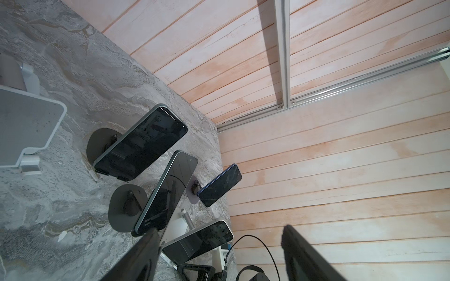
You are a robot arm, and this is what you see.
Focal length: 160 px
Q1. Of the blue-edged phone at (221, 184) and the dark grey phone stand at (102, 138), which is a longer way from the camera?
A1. The blue-edged phone is more distant.

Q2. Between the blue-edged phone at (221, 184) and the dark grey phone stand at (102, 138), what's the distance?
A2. About 32.1 centimetres, straight-line.

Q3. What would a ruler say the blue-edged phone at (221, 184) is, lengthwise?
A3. close to 14.5 centimetres

